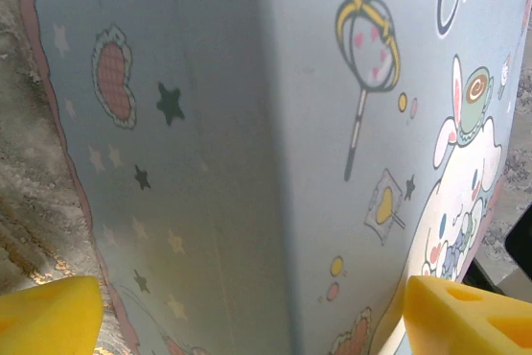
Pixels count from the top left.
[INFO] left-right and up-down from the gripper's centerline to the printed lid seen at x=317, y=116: Right by 0.9 cm; up by 5.3 cm.
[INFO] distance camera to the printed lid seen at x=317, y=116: 5.4 cm.
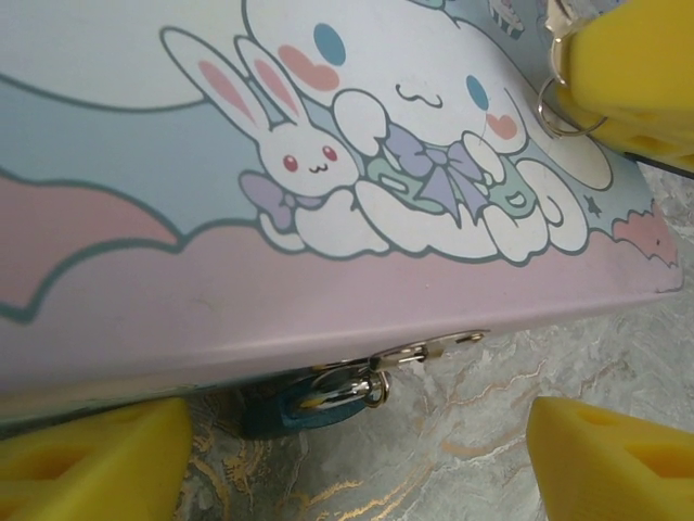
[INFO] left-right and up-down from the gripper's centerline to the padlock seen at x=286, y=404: Left by 1.6 cm; up by 0.3 cm.
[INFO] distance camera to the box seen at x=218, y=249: 4.5 cm.
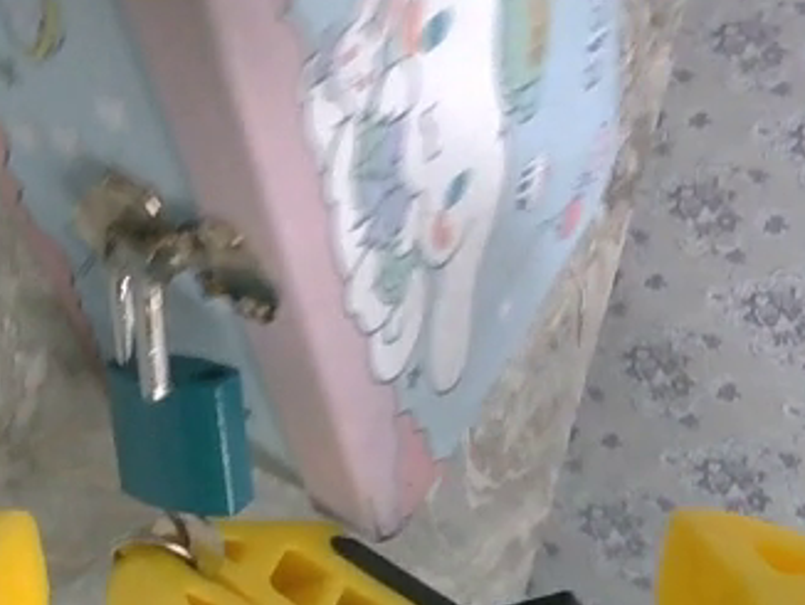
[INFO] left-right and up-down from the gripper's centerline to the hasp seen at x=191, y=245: Left by 2.3 cm; up by 0.3 cm.
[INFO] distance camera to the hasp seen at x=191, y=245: 14.5 cm.
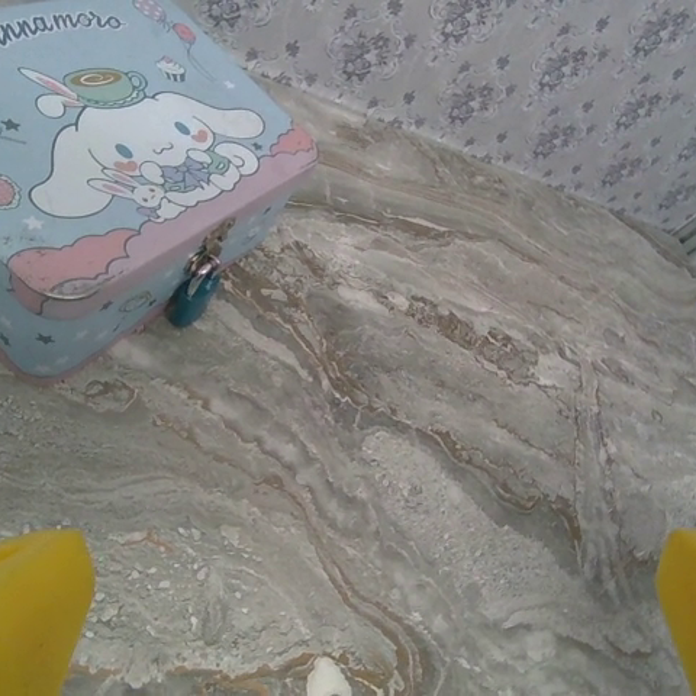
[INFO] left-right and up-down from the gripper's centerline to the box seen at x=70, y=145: Left by 12.0 cm; up by 4.8 cm.
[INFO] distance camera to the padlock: 28.0 cm.
